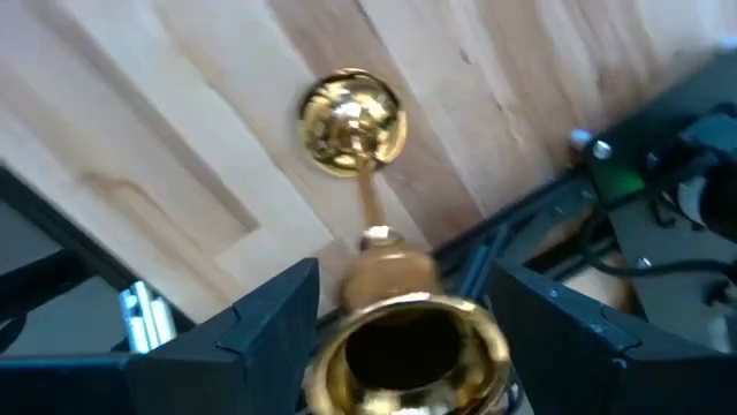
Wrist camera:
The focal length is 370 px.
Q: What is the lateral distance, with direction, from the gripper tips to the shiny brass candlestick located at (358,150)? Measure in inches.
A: I'd say 0.8 inches to the left.
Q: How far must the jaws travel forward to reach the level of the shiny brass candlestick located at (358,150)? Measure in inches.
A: It's 5.2 inches.
